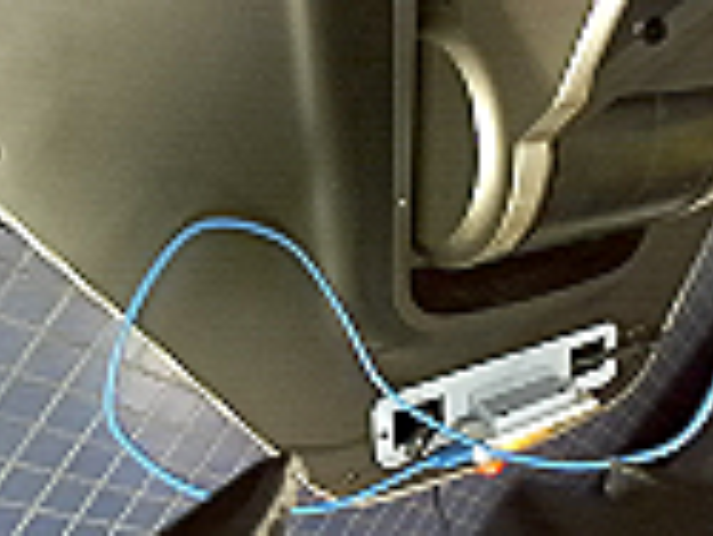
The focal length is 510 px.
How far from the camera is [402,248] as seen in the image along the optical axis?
26.6 cm

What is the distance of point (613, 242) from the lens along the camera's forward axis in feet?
1.22

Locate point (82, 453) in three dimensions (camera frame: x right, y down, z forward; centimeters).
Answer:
(-32.4, 22.0, 59.5)

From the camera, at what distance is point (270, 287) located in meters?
0.27

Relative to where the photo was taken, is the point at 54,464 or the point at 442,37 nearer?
the point at 442,37

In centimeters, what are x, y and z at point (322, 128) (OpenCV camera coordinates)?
(-1.7, -7.0, 25.8)

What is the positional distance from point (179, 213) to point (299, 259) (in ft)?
0.21

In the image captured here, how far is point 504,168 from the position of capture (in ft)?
0.70

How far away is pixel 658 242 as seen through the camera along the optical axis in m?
0.41

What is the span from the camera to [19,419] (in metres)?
0.55

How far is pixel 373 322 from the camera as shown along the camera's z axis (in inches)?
11.80

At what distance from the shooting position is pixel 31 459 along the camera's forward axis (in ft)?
1.87

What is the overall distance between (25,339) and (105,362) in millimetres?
82

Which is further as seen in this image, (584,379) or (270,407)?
(584,379)

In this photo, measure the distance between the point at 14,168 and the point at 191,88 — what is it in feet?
0.26

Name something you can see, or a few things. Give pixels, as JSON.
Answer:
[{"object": "blue cable", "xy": [156, 270]}]

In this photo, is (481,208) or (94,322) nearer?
(481,208)

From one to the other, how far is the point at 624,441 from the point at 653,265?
0.94 m
